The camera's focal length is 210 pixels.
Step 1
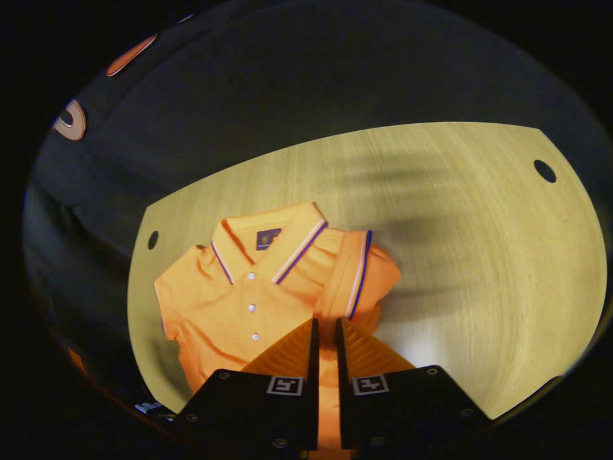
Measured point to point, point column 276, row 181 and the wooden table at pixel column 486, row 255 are 311 mm apart.
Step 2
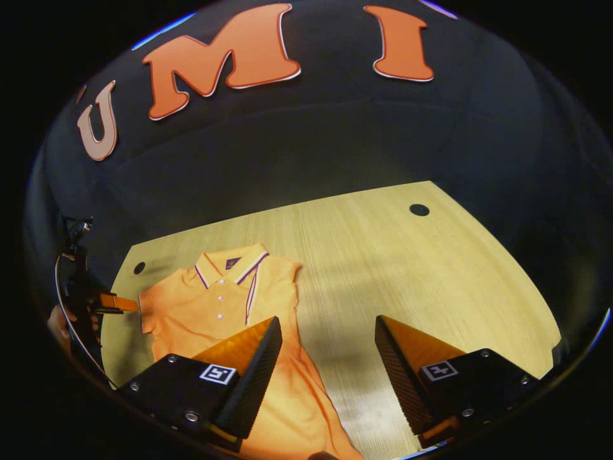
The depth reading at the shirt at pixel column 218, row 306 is 319 mm.
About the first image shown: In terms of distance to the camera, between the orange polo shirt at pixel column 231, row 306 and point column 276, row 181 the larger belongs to point column 276, row 181.
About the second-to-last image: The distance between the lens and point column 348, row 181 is 265 mm.
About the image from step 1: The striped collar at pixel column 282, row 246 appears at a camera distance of 244 mm.
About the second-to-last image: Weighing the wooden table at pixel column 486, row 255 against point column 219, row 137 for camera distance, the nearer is the wooden table at pixel column 486, row 255.
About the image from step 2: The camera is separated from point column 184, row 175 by 451 mm.
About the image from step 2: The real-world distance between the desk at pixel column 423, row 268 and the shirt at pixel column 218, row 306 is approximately 372 mm.
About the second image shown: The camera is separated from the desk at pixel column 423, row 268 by 311 mm.
